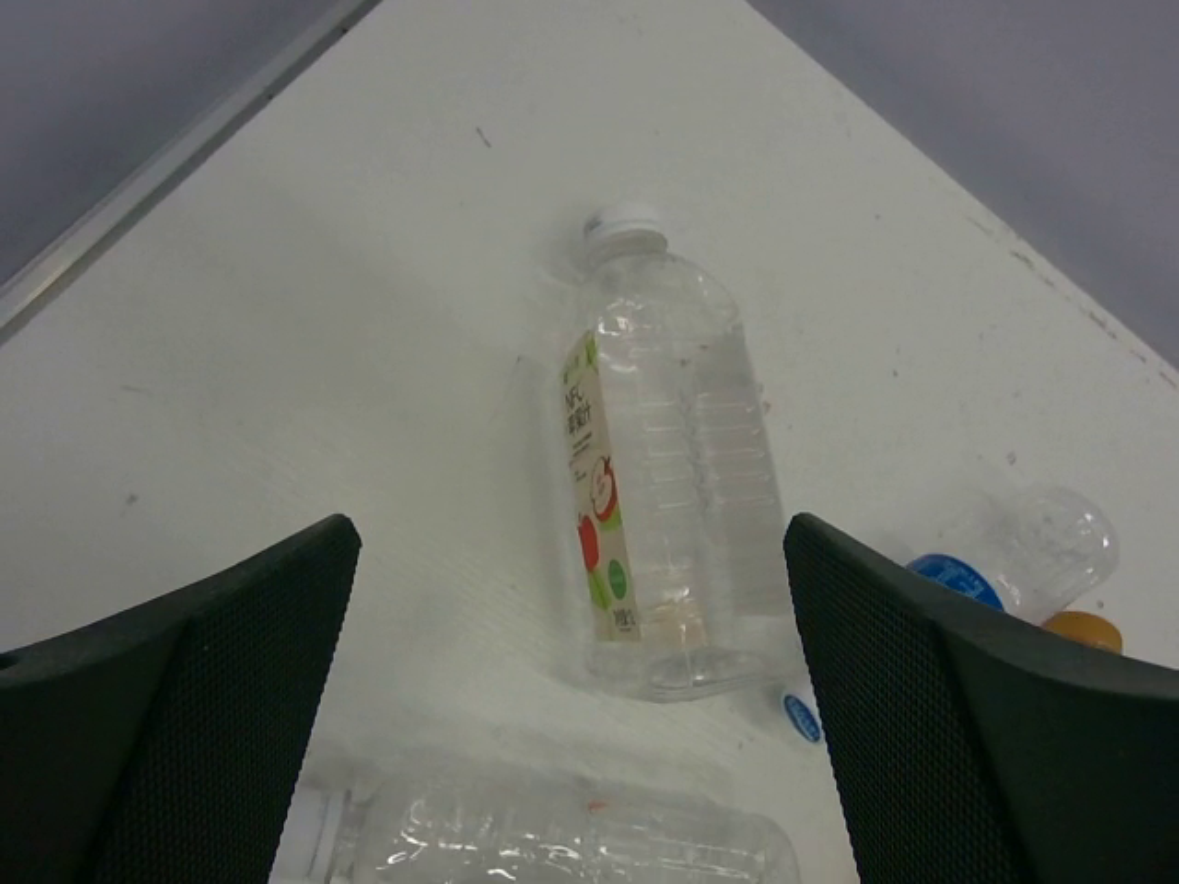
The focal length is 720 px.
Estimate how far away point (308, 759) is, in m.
0.299
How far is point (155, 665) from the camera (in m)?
0.082
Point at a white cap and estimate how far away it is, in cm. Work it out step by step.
Pixel: (619, 220)
Opposite edges: (582, 230), (658, 216)
Span in pixels = sqrt((658 - 582)**2 + (230 - 216)**2) = 77 px
Actual span ~ 3.8 cm
Distance from the camera = focal length * actual span / span in pixels = 720 * 3.8 / 77 = 35.5 cm
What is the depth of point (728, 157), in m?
0.443
